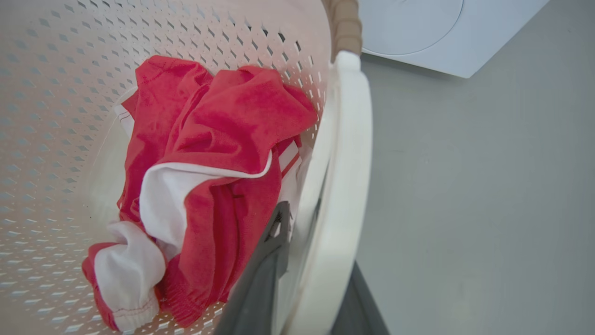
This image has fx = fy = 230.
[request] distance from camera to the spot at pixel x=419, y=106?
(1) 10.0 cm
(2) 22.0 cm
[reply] 2
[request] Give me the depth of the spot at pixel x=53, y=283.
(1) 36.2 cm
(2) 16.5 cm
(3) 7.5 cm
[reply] 2
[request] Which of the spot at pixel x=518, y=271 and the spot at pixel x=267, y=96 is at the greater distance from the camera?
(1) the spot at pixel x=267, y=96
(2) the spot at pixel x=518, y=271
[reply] 2
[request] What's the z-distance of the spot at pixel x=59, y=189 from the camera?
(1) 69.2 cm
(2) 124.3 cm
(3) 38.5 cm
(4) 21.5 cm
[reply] 4
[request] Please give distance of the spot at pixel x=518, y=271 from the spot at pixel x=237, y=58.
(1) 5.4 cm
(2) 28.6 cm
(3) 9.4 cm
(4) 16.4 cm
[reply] 2
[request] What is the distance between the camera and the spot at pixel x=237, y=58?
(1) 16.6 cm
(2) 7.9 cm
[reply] 1
